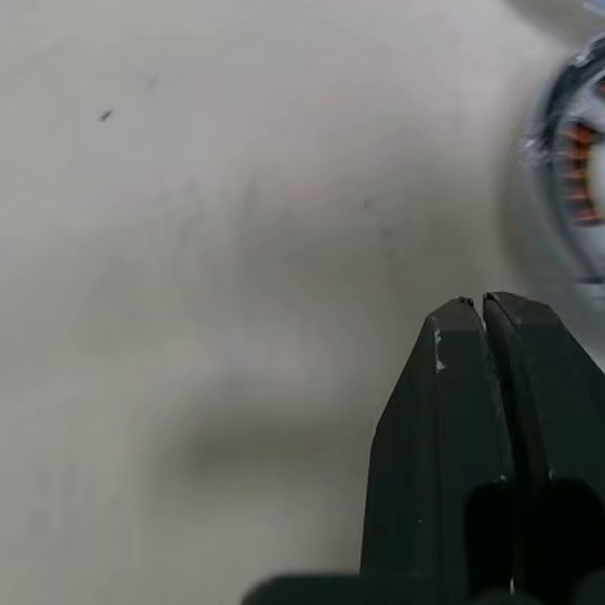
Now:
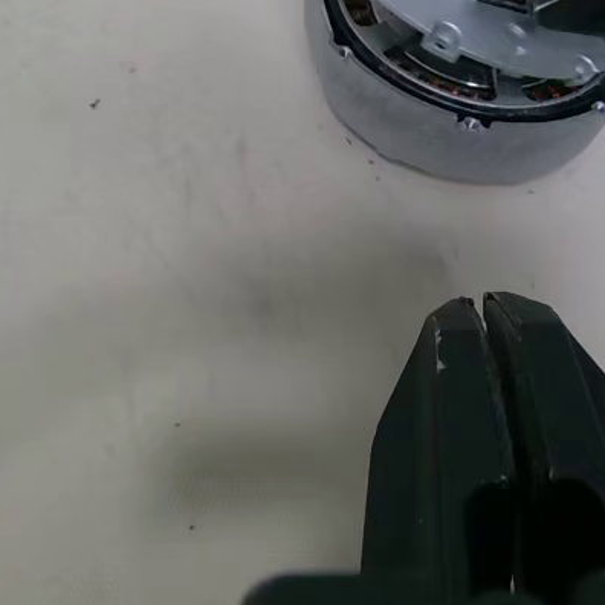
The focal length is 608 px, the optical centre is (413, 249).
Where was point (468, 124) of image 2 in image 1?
moved
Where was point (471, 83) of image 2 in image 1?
moved
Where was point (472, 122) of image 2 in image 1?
moved
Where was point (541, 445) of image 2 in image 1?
on the gripper
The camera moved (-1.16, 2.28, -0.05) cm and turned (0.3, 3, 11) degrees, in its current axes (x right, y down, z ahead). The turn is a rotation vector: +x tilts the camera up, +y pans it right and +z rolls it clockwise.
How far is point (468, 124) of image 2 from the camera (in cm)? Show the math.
In image 1: it moved, so can't triangulate
Estimated depth ≈ 12.9 cm
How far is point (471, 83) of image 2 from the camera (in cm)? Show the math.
In image 1: it moved, so can't triangulate
Estimated depth ≈ 12.7 cm
